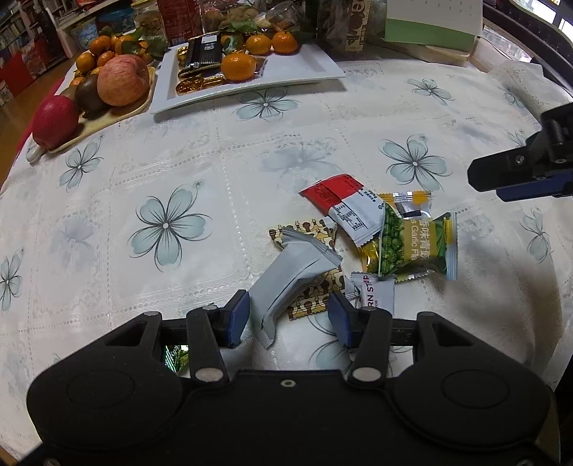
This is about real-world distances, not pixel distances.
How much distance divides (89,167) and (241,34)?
30.5cm

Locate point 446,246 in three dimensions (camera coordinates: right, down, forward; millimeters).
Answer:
(118, 10, 175)

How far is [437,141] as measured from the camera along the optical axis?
0.894 ft

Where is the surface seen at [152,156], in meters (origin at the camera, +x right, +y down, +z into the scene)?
(-0.151, -0.085, 0.257)

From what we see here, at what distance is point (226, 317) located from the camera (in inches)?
4.24

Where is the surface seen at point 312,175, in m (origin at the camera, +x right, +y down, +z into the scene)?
(0.021, -0.054, 0.244)

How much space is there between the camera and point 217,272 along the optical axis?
20.1 cm

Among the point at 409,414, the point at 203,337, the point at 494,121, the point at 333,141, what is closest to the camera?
the point at 409,414

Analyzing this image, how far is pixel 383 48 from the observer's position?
15.13 inches

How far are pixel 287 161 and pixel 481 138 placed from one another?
0.907 feet

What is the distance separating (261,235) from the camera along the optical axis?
8.48 inches

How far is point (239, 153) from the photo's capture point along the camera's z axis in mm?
256

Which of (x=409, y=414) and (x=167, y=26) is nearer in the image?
(x=409, y=414)

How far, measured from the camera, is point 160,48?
34.4 centimetres

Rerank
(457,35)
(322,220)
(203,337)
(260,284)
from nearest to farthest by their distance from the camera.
(203,337)
(260,284)
(322,220)
(457,35)

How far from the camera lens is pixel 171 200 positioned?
232 mm

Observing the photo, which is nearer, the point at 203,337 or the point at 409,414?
the point at 409,414

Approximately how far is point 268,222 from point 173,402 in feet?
0.59

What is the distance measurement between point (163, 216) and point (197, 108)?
0.507 feet

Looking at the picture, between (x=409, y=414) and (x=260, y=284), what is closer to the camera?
(x=409, y=414)

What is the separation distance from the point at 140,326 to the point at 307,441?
0.237 feet

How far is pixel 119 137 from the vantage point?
27.3cm

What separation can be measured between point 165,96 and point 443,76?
1.470ft
